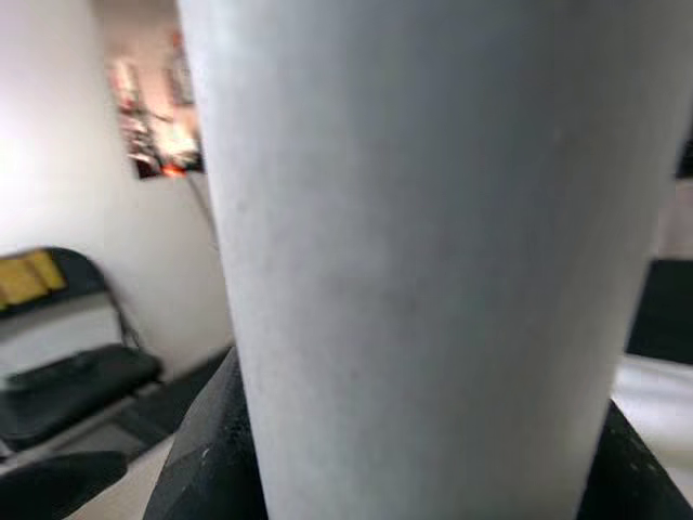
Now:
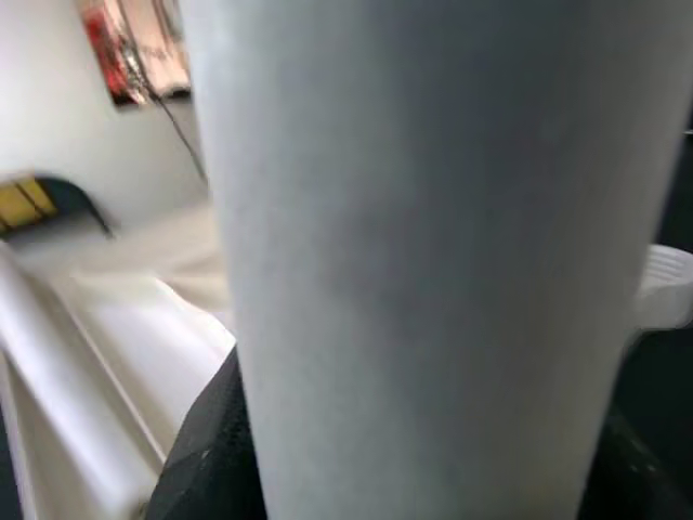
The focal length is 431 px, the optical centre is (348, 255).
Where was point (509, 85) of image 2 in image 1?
out of view
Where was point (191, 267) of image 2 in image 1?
out of view
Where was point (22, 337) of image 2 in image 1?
out of view
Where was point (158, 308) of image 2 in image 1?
out of view
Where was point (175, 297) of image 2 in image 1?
out of view
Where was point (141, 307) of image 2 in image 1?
out of view
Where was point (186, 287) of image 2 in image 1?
out of view
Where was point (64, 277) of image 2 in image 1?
out of view
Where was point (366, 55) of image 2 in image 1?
out of view
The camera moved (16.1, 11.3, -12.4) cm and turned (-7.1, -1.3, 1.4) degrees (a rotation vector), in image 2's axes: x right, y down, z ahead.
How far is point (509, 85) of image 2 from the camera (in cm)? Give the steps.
Match in image 1: out of view, so can't triangulate
Depth ≈ 3.8 cm
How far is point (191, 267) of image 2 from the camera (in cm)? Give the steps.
Match in image 1: out of view, so can't triangulate
Depth ≈ 35.5 cm
